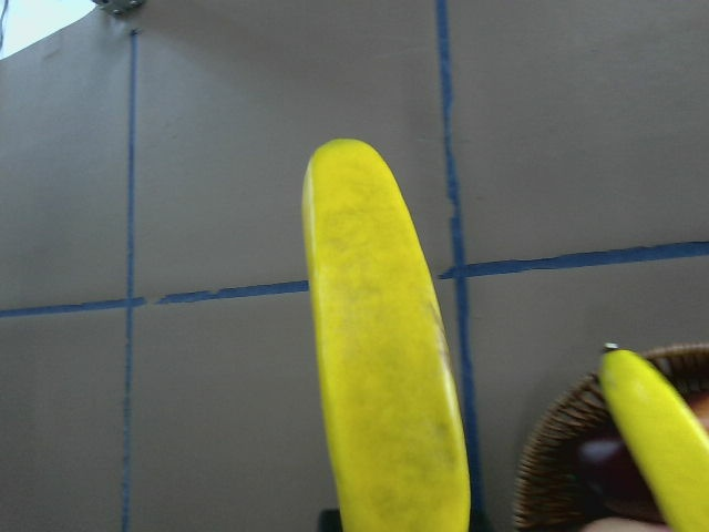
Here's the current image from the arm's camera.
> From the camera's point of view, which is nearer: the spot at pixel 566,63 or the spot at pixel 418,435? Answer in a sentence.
The spot at pixel 418,435 is closest.
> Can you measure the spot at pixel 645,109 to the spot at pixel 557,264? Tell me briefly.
Somewhere around 4.9 inches.
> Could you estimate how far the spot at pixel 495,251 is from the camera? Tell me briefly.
Around 15.9 inches.
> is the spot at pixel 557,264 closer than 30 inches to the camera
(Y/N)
Y
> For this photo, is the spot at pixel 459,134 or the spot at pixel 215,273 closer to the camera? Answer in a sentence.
Pretty sure it's the spot at pixel 459,134.
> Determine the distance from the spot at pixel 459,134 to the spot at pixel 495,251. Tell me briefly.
4.1 inches
